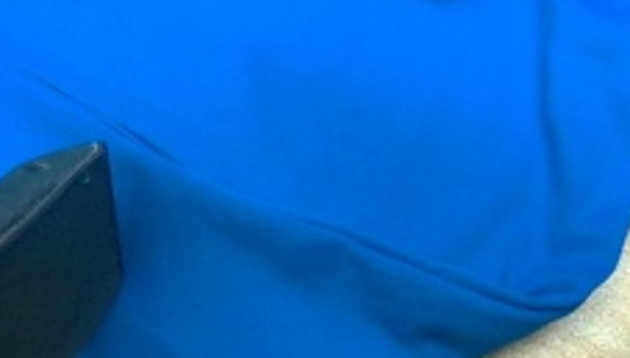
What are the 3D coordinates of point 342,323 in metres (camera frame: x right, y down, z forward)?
(0.004, 0.022, 0.094)

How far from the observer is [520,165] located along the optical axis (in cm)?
10.4

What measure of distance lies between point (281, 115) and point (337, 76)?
13 mm

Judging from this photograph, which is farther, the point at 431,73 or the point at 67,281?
the point at 431,73

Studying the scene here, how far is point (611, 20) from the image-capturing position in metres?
0.11

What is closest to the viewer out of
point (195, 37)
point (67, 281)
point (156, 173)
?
point (67, 281)

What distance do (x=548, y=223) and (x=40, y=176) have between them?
76mm

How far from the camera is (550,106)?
0.11 meters

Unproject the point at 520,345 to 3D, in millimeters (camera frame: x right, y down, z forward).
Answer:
(31, 25, 92)

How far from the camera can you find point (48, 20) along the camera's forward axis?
0.12 metres

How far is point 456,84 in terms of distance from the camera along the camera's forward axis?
0.362 ft

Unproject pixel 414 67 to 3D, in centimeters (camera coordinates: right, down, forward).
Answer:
(1.9, -2.1, 11.2)

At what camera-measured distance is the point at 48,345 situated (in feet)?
0.23

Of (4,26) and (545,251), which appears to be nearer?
(545,251)

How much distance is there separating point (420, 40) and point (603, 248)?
50 millimetres

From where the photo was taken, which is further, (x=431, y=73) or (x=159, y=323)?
(x=431, y=73)

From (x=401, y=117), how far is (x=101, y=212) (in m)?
0.05

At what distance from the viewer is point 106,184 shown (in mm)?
81

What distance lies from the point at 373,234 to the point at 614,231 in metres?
0.04

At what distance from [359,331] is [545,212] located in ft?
0.12

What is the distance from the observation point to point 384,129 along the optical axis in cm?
10.8

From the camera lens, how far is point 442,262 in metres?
0.10

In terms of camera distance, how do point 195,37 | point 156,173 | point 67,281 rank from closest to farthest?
point 67,281
point 156,173
point 195,37
